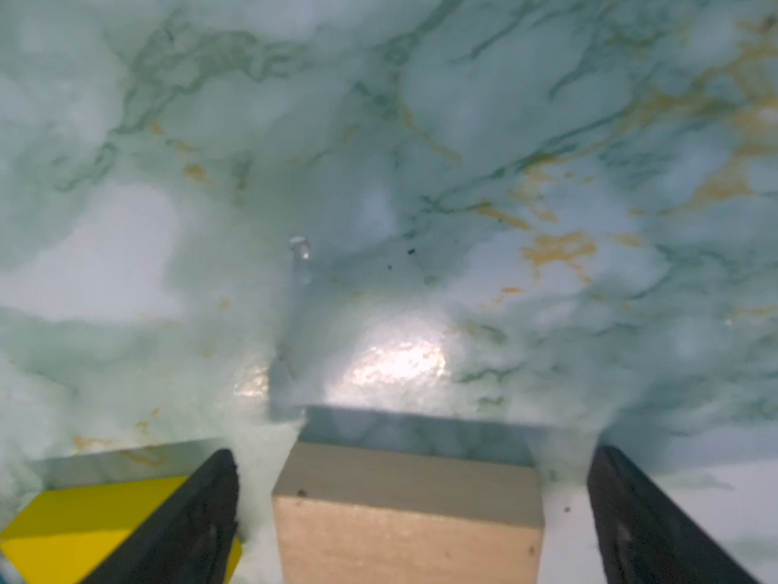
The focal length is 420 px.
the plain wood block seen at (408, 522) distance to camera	3.5 inches
